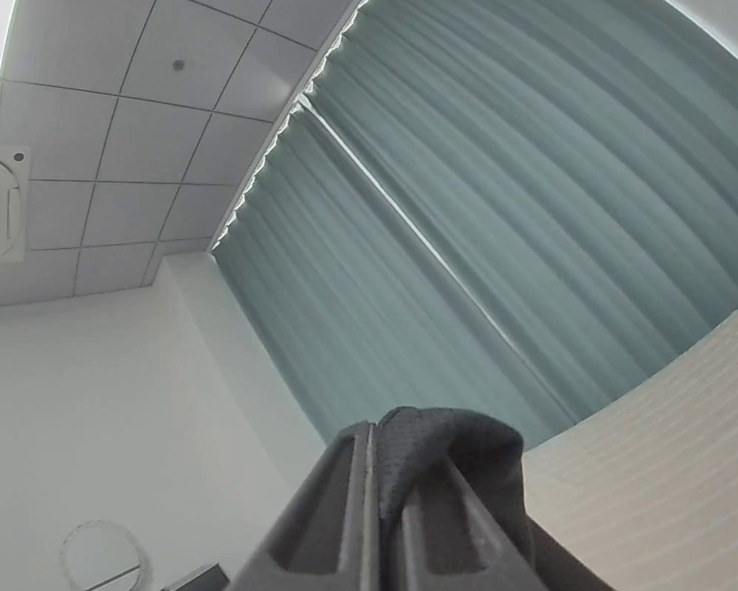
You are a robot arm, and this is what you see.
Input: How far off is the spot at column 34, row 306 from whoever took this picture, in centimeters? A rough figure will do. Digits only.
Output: 238
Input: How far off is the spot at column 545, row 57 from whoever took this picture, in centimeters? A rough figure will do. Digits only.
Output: 150
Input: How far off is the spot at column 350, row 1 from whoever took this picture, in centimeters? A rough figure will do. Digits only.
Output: 195
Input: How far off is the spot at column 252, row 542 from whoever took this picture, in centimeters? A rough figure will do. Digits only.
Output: 238
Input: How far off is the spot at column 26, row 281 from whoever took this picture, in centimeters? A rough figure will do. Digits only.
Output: 219
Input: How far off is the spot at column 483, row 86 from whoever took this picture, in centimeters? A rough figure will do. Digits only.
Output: 170
